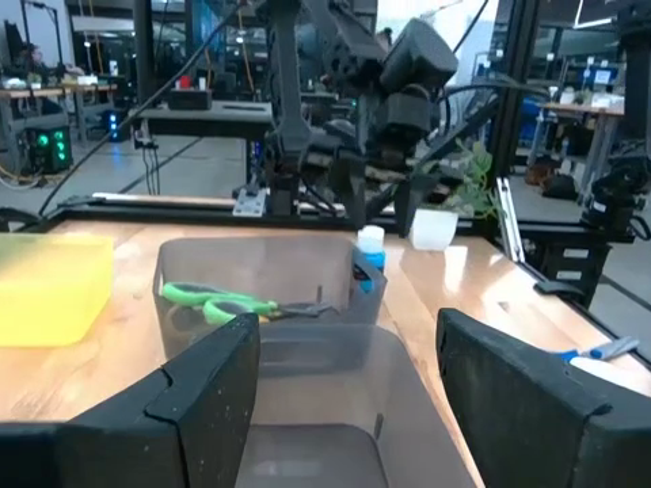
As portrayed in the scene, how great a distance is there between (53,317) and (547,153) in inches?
182.58

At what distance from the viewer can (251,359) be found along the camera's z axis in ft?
0.310

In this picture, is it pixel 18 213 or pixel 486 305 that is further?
pixel 18 213

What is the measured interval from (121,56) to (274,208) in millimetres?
3922

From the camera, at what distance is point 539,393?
68 millimetres

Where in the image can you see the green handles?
[208, 298]

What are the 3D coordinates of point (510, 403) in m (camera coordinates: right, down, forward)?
(0.031, 0.027, 0.075)

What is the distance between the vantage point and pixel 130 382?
357 millimetres

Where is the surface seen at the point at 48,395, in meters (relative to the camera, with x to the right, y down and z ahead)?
(-0.219, 0.120, 0.333)

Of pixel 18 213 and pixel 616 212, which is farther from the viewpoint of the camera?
pixel 616 212

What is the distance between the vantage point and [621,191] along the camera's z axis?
2.539 ft

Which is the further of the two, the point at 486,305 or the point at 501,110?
the point at 501,110

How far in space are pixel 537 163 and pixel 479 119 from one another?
3.928 metres

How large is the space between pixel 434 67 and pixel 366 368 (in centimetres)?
30.5

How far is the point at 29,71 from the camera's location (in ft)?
11.197

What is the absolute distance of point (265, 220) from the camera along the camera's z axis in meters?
0.744

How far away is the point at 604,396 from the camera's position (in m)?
0.064

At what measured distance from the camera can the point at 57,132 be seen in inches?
143.14
